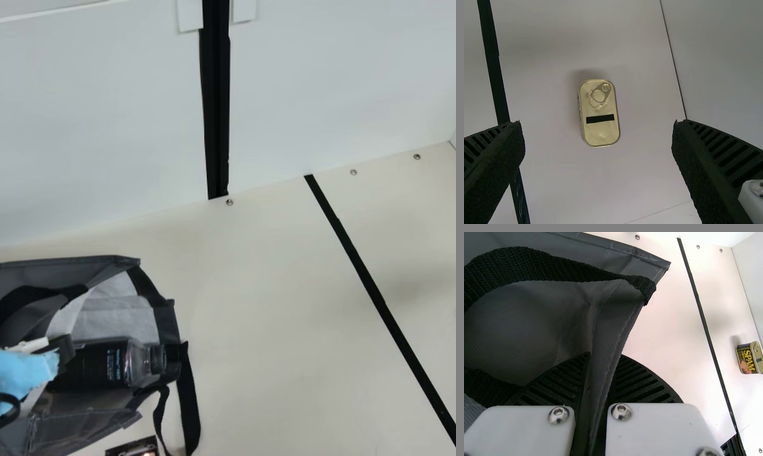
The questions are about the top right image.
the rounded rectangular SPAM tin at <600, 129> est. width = 5.7 cm
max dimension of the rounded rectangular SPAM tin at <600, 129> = 10.2 cm
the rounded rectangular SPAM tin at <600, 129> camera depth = 32.3 cm
